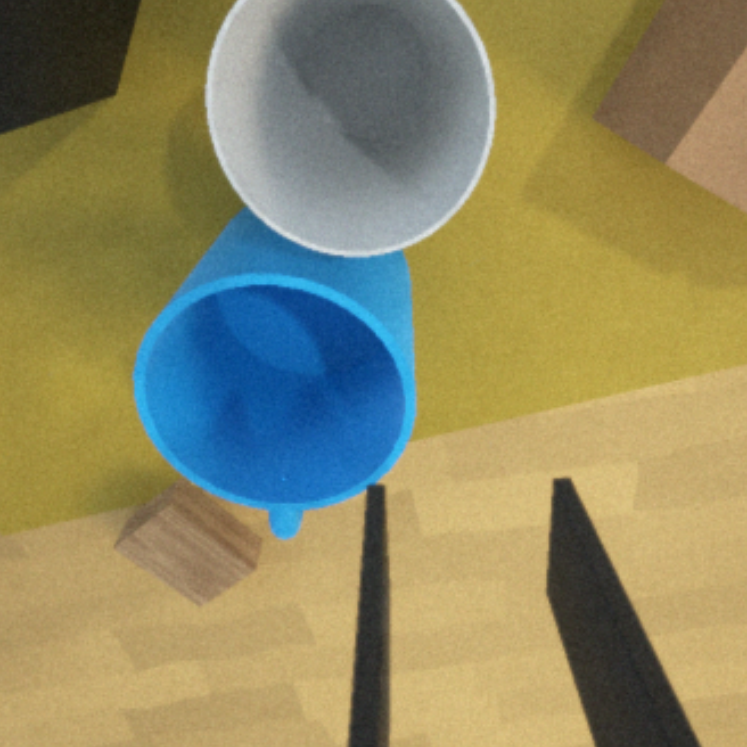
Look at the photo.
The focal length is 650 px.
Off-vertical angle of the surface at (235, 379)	0°
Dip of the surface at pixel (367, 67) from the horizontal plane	0°
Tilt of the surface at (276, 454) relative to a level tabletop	90°
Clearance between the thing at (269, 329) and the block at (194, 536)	0.06 m
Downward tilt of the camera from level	60°
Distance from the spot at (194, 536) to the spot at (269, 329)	0.11 m
